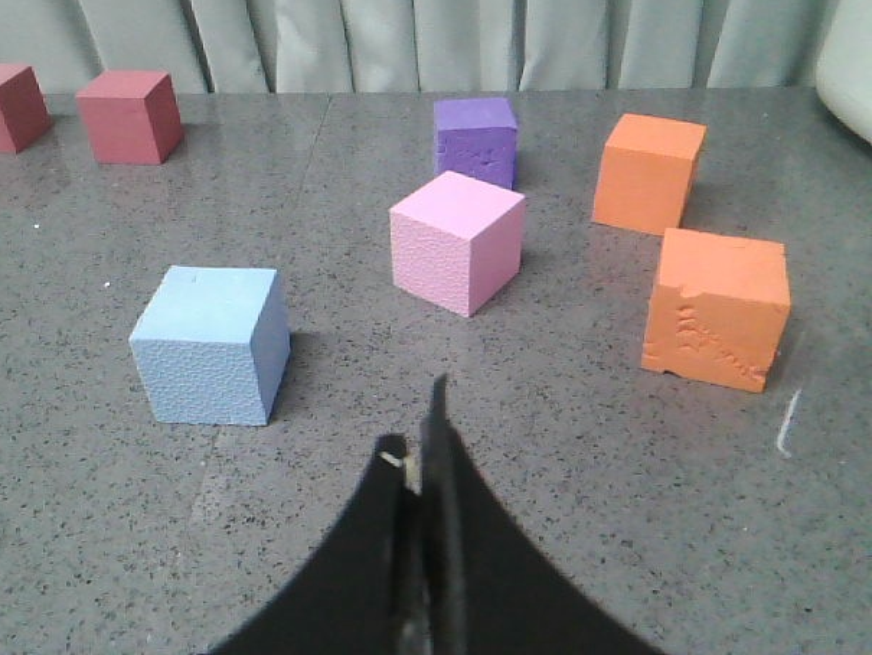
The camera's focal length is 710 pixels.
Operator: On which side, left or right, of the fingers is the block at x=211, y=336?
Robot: left
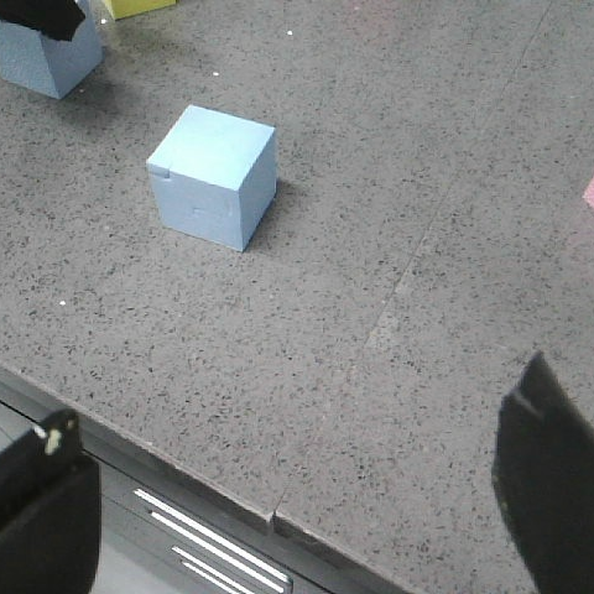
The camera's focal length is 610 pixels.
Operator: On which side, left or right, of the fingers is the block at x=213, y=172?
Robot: left
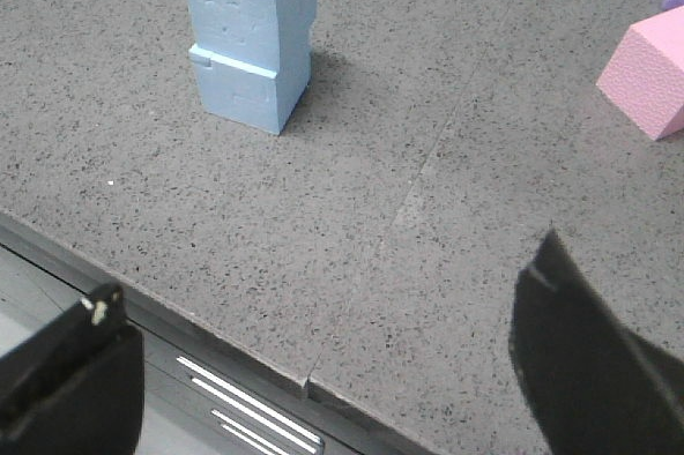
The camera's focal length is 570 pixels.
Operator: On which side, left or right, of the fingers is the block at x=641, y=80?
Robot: right
